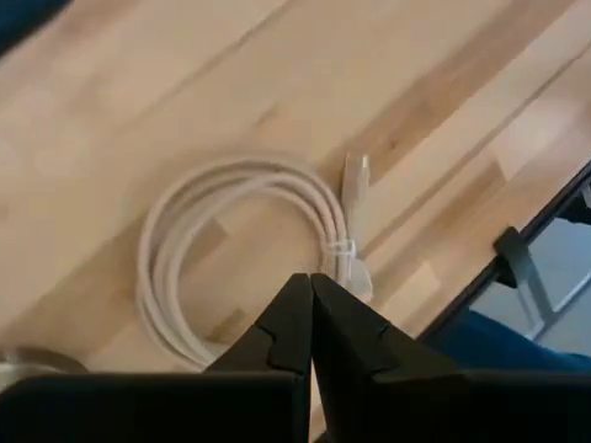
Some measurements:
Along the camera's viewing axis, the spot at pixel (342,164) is 0.28 m out.
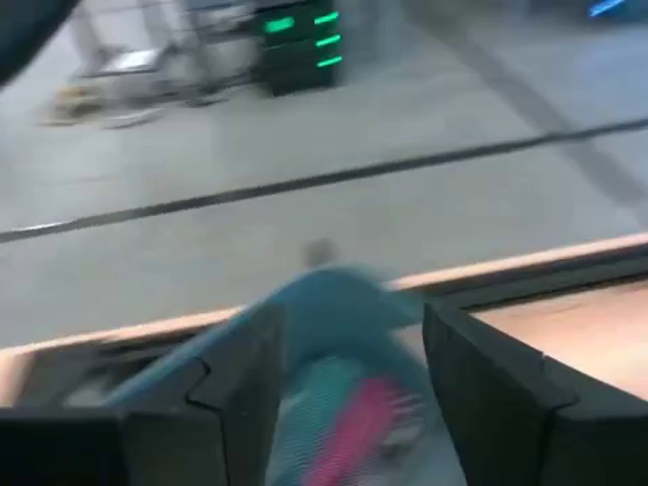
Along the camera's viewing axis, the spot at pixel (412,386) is 0.26 m out.
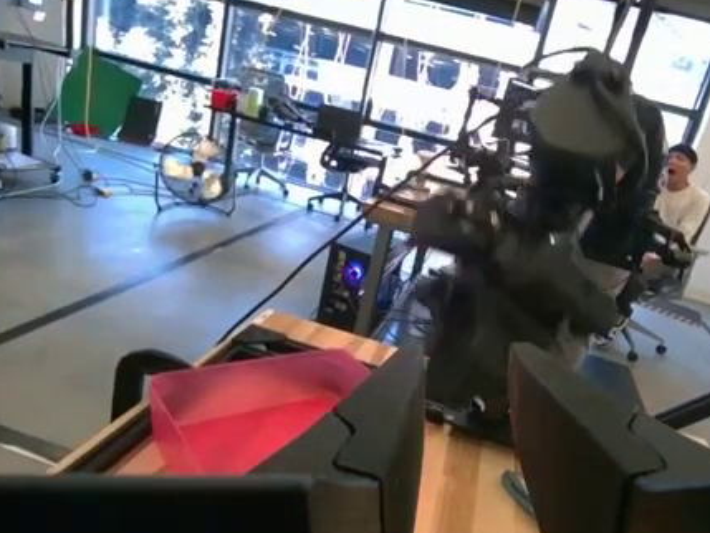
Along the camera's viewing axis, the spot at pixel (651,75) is 4.18 m out.
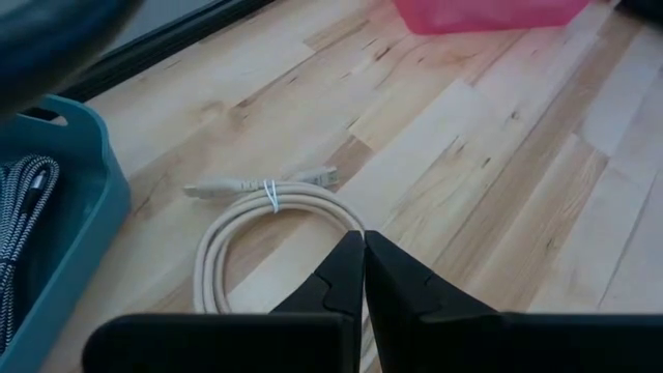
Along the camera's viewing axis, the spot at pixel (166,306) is 0.23 m out.
